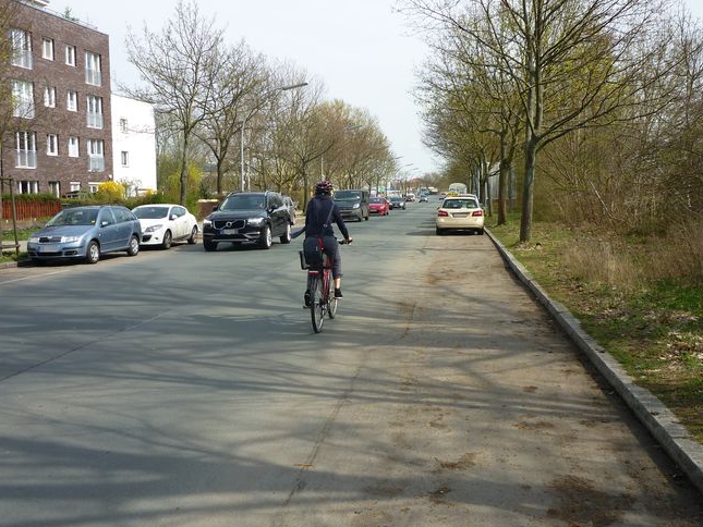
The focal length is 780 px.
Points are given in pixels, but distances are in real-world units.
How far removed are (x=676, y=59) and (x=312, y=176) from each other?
50.4m

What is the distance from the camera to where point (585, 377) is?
7.29m

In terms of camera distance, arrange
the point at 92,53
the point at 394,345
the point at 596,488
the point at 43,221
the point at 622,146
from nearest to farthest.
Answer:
the point at 596,488 → the point at 394,345 → the point at 622,146 → the point at 43,221 → the point at 92,53

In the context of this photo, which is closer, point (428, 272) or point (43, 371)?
point (43, 371)

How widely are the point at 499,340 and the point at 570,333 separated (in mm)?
894

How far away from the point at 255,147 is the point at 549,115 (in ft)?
107

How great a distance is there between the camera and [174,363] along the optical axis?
25.7 ft

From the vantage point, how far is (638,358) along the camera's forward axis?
24.4ft

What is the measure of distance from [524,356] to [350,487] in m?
4.17

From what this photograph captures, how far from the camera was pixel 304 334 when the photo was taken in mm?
9454

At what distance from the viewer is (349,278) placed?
612 inches

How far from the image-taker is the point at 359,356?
825 cm

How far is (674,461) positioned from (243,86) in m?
38.1

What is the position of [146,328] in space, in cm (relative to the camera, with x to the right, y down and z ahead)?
(-260, 82, 986)

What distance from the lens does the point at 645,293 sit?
1128cm

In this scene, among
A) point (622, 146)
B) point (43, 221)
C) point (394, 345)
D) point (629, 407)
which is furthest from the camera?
point (43, 221)

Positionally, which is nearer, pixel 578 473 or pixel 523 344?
pixel 578 473

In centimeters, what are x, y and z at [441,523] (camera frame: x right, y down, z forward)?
(46, 133, 396)

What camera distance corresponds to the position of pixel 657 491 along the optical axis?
4476 mm

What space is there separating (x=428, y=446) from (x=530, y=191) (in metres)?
18.4

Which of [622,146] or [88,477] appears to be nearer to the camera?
[88,477]

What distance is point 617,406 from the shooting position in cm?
629

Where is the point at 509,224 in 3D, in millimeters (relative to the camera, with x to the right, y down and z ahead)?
(7002, -1713, 34448)
